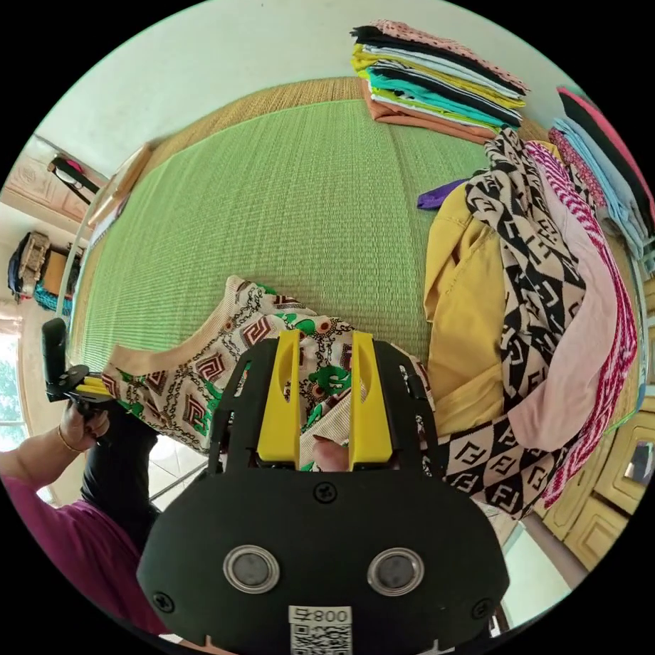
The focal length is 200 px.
what is distance of the surface at (x=238, y=203) to the camera
In mm, please.
303 mm.
Guess how far the surface at (x=463, y=186) is from the lens. In mm, please.
186 mm.
I need the actual distance from the surface at (x=418, y=509) to the surface at (x=451, y=332), not the on-screen one. In mm, please.
185 mm.
